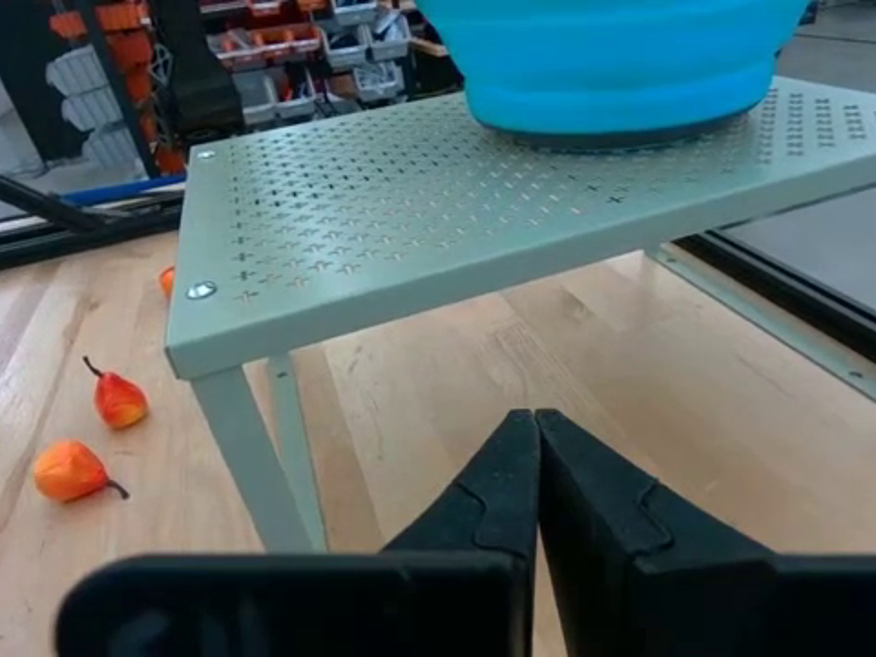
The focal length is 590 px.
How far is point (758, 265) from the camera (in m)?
0.418
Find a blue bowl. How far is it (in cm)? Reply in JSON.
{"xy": [583, 66], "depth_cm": 22.0}
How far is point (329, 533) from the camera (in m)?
0.290
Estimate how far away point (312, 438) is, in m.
0.348
